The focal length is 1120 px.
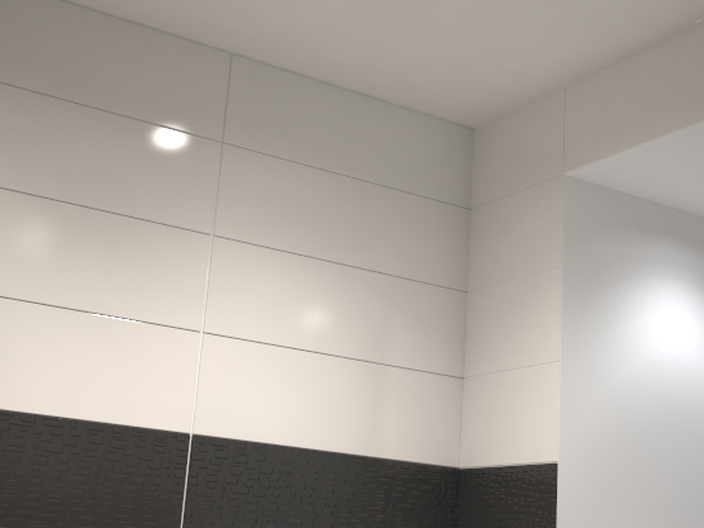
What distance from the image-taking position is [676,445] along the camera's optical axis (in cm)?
333

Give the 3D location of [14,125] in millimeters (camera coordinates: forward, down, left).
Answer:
(2928, -359, 878)

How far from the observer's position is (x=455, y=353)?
353 cm

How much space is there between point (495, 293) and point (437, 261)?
220 mm

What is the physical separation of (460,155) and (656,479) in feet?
3.94

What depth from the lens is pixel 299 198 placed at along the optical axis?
3.34 metres

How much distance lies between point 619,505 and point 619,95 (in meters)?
1.16

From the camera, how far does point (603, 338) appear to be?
325 cm

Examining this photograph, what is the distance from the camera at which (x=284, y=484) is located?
10.3 feet

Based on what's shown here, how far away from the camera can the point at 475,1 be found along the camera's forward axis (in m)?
2.92

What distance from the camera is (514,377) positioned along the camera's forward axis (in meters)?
3.31

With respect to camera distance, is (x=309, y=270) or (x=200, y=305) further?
(x=309, y=270)

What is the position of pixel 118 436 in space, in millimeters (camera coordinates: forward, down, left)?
(2914, 447, 606)

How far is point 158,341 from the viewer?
3.02 metres

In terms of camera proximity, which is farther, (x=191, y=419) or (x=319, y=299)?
(x=319, y=299)

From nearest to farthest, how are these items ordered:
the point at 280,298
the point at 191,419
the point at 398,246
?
the point at 191,419
the point at 280,298
the point at 398,246

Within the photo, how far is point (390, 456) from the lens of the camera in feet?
10.9

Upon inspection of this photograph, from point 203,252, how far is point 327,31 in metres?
0.71

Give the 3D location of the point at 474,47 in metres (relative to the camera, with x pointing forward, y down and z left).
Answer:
(3.17, -0.61, -0.35)

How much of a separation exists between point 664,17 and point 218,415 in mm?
1593

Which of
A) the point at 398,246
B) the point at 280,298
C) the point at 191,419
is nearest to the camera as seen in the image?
the point at 191,419

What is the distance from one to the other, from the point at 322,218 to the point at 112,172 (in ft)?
2.15
